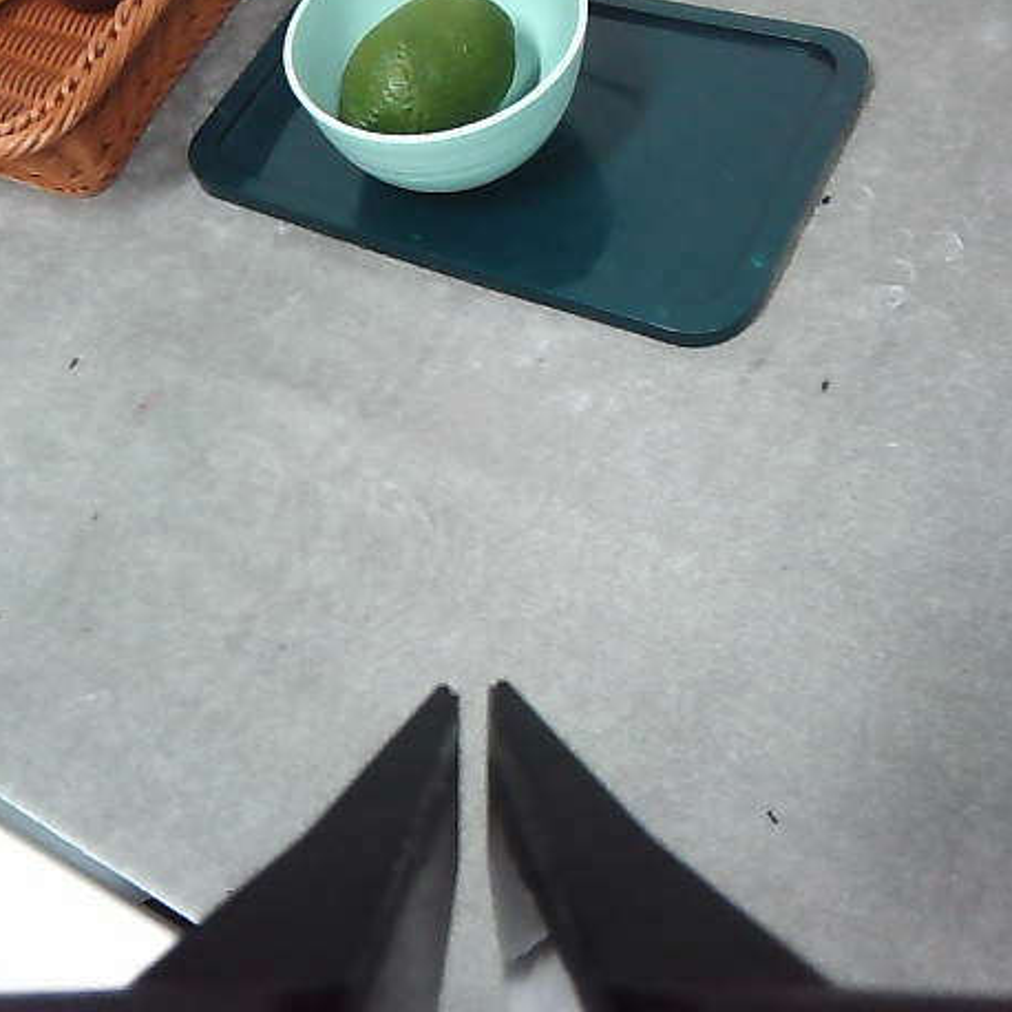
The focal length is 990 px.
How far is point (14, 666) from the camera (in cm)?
36.1
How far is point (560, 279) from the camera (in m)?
0.394
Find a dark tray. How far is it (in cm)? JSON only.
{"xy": [694, 151], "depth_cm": 41.2}
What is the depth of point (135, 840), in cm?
32.5
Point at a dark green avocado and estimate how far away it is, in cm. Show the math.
Pixel: (431, 65)
Opposite edges: (348, 62), (513, 62)
Size in pixels = 513 - 348 = 165 px
Physical size: about 6.6 cm
Distance = focal length * physical size / size in pixels = 990 * 6.6 / 165 = 39.6 cm
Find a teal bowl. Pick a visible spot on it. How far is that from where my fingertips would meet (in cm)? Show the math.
Where the fingertips would meet: at (476, 717), depth: about 12.3 cm
Teal bowl: at (334, 36), depth: about 41.2 cm
Ahead = object depth - fingertip depth = 41.2 - 12.3 = 28.9 cm
Right of the fingertips: about -5.6 cm
Down from the fingertips: about -21.2 cm
Distance = sqrt(ahead^2 + right^2 + down^2) = sqrt(28.9^2 + (-5.6)^2 + (-21.2)^2) = 36.3 cm
